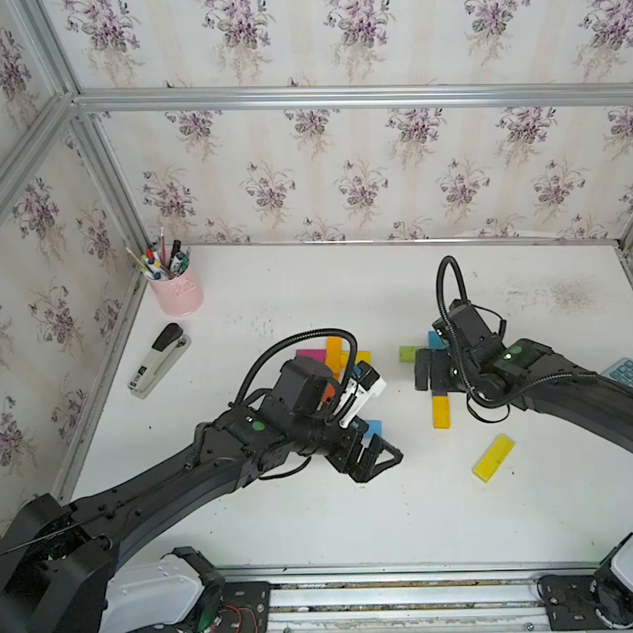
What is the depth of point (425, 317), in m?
1.104
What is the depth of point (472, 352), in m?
0.677
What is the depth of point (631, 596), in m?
0.638
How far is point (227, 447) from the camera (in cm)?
56.6
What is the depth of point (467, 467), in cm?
89.3
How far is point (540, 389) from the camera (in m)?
0.585
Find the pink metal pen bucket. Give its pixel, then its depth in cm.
(181, 296), 104.6 cm
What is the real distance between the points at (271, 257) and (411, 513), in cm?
68.4
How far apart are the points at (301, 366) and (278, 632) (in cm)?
40.8
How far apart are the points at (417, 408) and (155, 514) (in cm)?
56.2
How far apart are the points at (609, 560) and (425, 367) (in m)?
0.353
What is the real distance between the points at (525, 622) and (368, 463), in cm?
34.1
